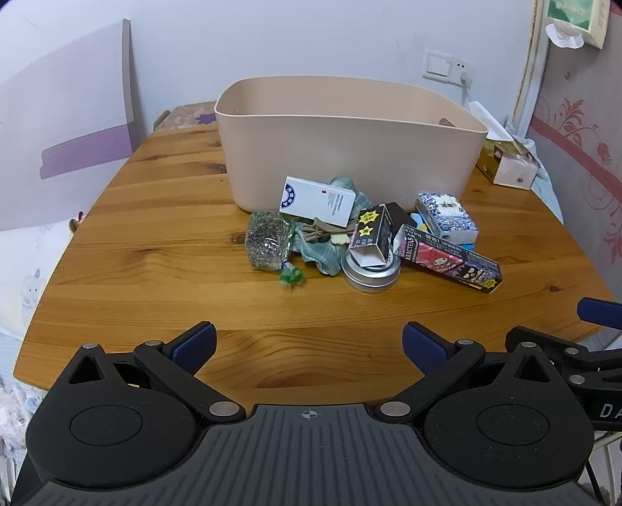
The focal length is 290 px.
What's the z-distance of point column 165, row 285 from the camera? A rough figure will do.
It's roughly 24cm from the lens.

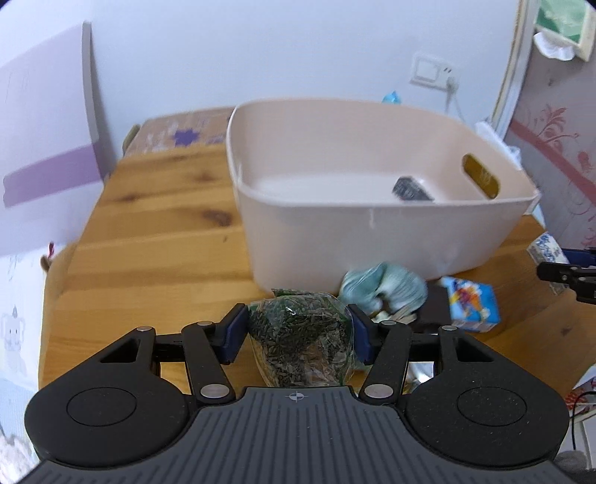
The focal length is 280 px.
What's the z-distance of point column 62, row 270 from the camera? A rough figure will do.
It's roughly 43cm from the lens.

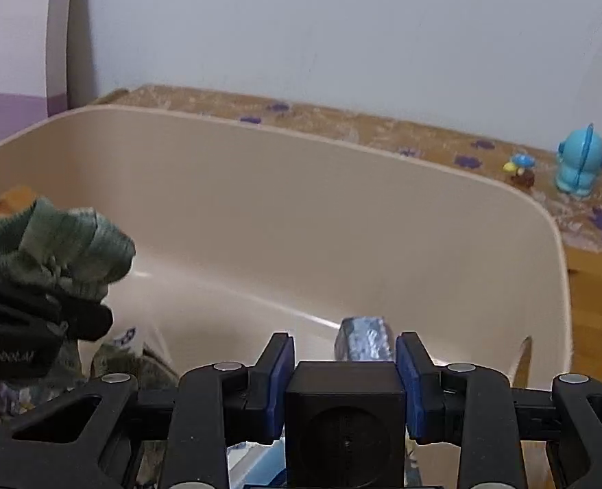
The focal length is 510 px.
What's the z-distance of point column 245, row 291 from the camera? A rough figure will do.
It's roughly 33cm from the lens.

